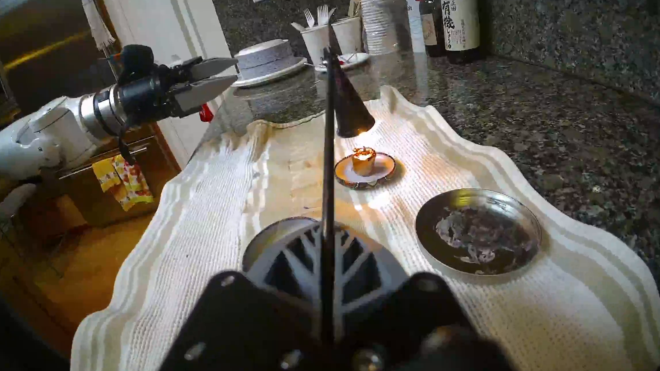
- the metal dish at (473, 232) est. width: 8 cm.
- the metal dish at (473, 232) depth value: 19 cm.
